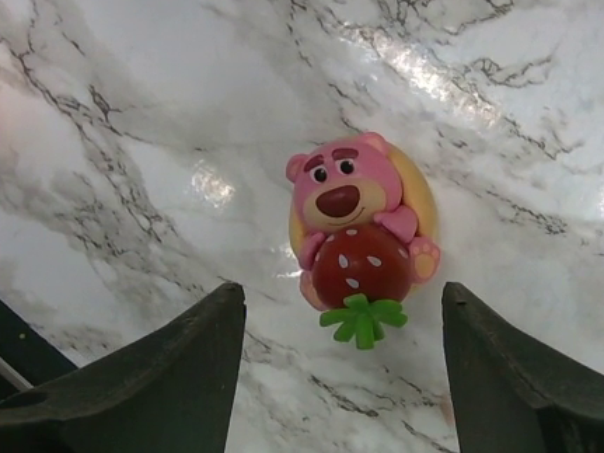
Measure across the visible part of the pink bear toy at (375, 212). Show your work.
True size ≈ 5.0 cm
Opposite edges: (290, 234), (431, 198)
Size in the image = √((431 - 290)² + (234 - 198)²) = 146 px
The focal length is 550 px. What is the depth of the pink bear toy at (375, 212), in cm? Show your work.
Distance from the camera = focal length × true size / size in the image = 550 × 5.0 / 146 = 18.8 cm
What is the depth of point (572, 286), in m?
0.200
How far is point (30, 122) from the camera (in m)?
0.236
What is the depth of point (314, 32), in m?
0.211
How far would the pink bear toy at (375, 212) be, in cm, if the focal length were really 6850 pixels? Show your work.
Distance from the camera = focal length × true size / size in the image = 6850 × 5.0 / 146 = 234.6 cm
